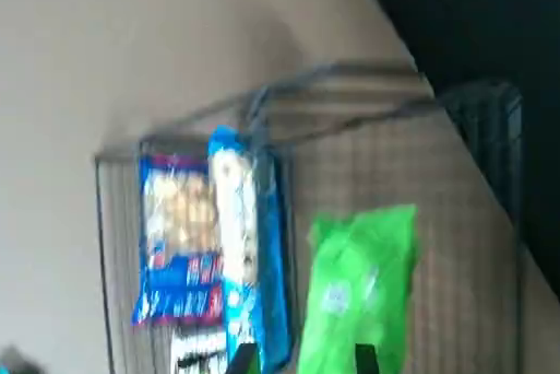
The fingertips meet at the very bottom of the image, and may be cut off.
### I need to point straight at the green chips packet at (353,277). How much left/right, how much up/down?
0.019 m to the right and 0.017 m up.

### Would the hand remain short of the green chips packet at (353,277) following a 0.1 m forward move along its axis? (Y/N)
N.

